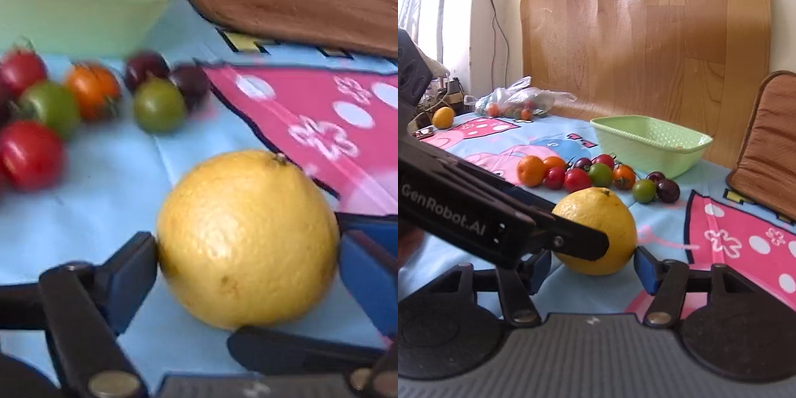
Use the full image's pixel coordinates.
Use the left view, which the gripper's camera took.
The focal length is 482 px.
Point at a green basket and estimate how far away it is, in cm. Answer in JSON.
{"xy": [38, 9], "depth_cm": 24.2}
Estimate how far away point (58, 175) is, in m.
0.186
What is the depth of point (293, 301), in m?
0.137
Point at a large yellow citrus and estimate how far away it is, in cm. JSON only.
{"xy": [247, 238], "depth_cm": 13.4}
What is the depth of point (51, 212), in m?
0.181
